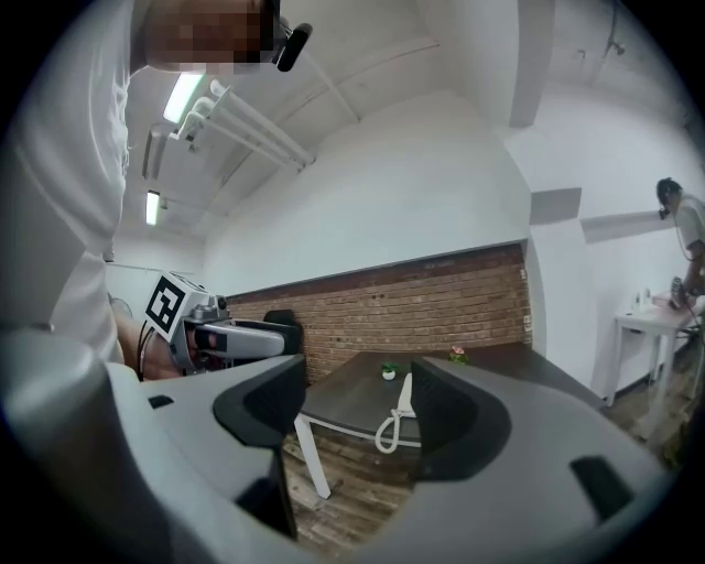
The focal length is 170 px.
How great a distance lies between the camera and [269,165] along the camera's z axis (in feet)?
6.294

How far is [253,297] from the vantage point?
2.168 m

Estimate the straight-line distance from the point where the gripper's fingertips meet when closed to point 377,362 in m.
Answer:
1.048

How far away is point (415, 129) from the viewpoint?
1109 mm

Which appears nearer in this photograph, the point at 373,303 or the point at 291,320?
the point at 373,303

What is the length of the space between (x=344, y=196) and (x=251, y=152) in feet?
5.133

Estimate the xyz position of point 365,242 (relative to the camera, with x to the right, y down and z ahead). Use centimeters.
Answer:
(6.5, -26.1, 124.9)

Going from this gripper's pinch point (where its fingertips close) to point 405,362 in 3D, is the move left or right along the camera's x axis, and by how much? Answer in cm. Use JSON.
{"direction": "right", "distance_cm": 31.3}

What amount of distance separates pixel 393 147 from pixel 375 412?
1768 millimetres

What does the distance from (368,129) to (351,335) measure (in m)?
1.985

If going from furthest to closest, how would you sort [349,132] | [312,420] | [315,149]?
[315,149] > [349,132] > [312,420]

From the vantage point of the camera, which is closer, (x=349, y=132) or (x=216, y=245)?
(x=349, y=132)

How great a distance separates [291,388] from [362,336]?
4.399ft

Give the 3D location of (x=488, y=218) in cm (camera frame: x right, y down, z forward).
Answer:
(82.5, -36.6, 85.3)

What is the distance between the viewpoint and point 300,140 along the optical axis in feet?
5.321

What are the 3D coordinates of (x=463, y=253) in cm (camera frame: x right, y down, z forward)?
(74.0, -16.1, 103.9)

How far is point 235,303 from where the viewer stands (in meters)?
2.473

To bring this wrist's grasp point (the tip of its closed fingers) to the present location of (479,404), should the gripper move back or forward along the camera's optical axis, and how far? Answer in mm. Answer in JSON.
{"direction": "back", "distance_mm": 67}

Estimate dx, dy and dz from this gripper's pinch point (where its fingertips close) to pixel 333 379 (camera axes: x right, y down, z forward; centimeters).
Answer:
(-12.4, 52.0, 73.5)

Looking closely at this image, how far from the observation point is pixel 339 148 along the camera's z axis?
1.485m

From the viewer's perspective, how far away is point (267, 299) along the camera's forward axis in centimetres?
200.6

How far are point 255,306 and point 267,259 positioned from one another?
2.617 feet

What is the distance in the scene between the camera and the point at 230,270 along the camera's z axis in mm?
2361

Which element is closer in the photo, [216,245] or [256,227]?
[256,227]

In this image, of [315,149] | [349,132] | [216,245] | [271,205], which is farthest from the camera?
[216,245]

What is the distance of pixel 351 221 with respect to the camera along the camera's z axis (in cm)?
132.1

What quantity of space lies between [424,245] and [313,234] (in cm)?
99.5
